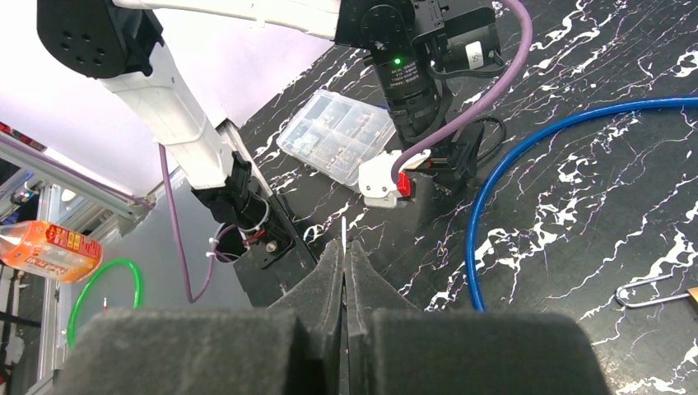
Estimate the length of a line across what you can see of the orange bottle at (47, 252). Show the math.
Physical span ≈ 10.5 cm
Edges: (41, 276), (55, 225)
Span in pixels = √((55 − 41)² + (276 − 225)²) = 53 px
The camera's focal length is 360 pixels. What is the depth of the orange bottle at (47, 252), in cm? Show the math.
Depth = focal length × physical span ÷ span in pixels = 360 × 10.5 ÷ 53 = 71.3 cm
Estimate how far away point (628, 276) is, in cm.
35.7
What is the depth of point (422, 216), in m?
0.493
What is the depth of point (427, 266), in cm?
45.5
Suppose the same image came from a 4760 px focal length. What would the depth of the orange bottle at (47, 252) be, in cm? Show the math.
Depth = focal length × physical span ÷ span in pixels = 4760 × 10.5 ÷ 53 = 943.0 cm
